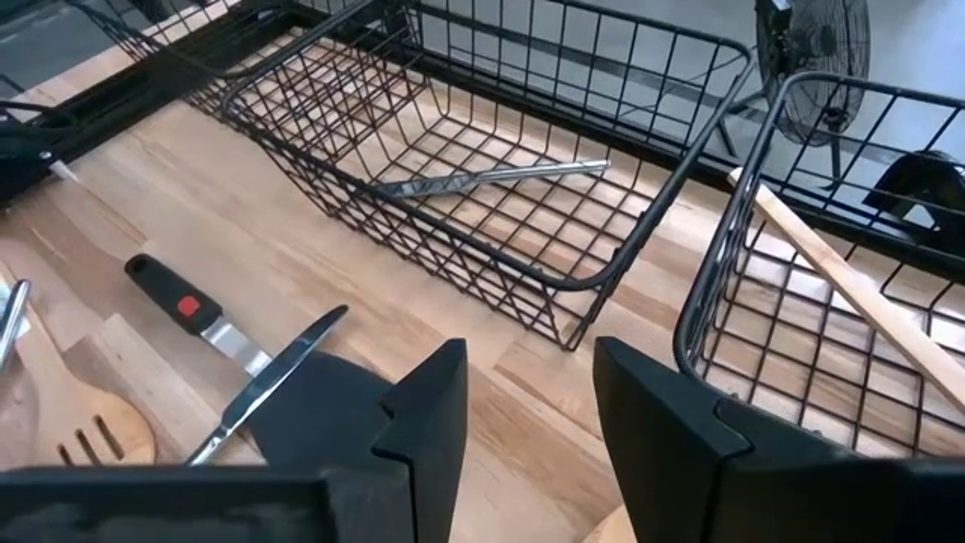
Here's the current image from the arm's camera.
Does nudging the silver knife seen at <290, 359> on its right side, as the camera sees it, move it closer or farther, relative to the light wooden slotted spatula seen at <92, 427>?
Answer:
Closer
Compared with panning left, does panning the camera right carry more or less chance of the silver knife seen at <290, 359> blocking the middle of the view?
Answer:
Less
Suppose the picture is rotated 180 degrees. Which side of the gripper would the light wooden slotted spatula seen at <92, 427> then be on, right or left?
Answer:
Right
